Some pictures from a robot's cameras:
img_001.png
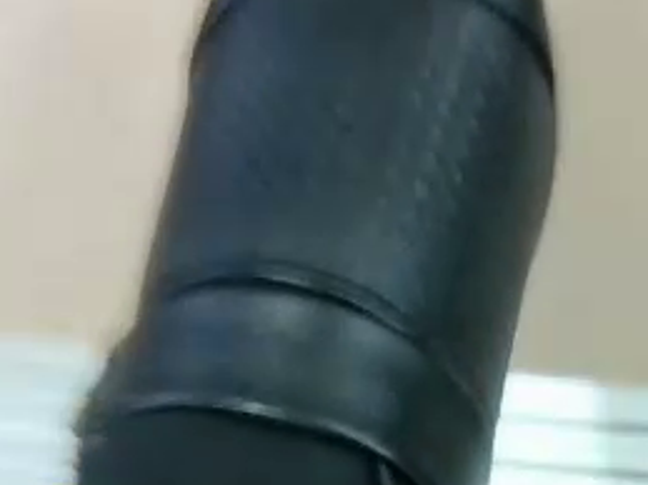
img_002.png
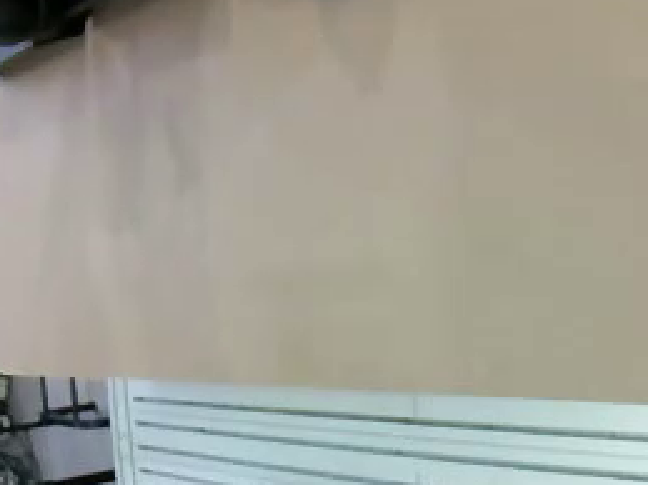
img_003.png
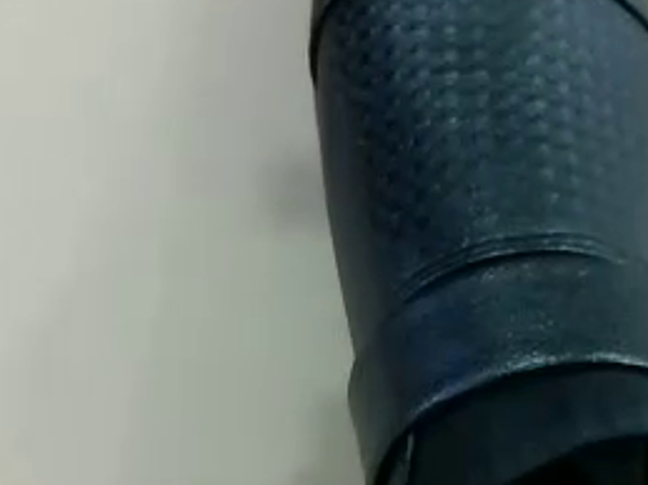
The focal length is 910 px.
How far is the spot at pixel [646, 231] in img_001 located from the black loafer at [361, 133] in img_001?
286 mm

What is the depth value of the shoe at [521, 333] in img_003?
141 mm

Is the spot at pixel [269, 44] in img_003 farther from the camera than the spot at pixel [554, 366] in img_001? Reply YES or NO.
NO

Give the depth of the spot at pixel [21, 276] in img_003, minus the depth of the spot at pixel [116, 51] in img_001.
-265 mm

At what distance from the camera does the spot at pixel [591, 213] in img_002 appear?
504 mm

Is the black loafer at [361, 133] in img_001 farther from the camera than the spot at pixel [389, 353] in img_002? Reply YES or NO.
NO

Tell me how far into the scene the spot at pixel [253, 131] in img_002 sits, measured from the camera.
715 mm

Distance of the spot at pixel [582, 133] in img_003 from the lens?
166 mm

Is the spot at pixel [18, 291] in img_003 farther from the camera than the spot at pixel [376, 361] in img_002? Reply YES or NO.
NO

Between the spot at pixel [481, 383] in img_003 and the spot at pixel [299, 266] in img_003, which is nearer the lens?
the spot at pixel [481, 383] in img_003

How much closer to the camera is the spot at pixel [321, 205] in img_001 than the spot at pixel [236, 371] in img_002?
602 mm

